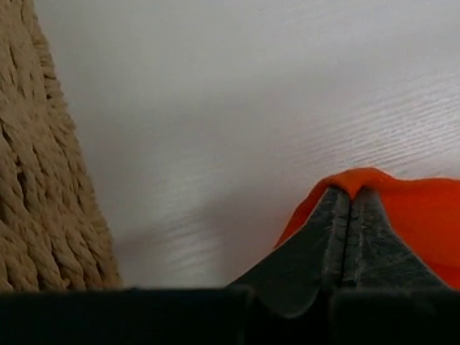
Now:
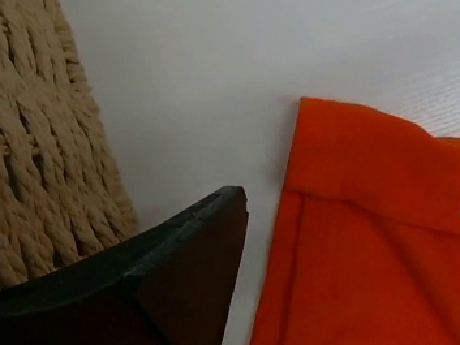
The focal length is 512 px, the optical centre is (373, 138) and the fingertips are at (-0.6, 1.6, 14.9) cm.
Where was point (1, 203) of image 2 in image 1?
out of view
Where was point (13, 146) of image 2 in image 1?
out of view
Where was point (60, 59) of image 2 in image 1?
[38, 74]
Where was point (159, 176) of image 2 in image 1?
[135, 196]
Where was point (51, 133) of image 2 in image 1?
[33, 151]
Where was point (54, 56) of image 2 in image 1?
[32, 71]
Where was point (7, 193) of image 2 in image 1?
out of view
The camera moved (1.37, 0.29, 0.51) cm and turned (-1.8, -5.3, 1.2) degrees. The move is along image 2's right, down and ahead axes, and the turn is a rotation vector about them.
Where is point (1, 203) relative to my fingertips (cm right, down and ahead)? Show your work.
Match in image 1: out of view, so can't triangulate
Depth by eye ≈ 14.2 cm
Right of the camera ≈ -10.5 cm
Down from the camera ≈ 1.8 cm
Offset = (right, down, depth) − fingertips = (-10.5, 1.8, 14.2) − (-0.6, 1.6, 14.9) = (-9.9, 0.2, -0.7) cm
Would closing now pinch that exact spot? no
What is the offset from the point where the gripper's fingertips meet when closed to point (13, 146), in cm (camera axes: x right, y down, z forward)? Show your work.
Match in image 1: out of view, so can't triangulate
Depth by eye ≈ 15.5 cm
Right of the camera ≈ -11.1 cm
Down from the camera ≈ 0.2 cm
Offset = (right, down, depth) − fingertips = (-11.1, 0.2, 15.5) − (-0.6, 1.6, 14.9) = (-10.5, -1.4, 0.6) cm
Would closing now pinch that exact spot? no
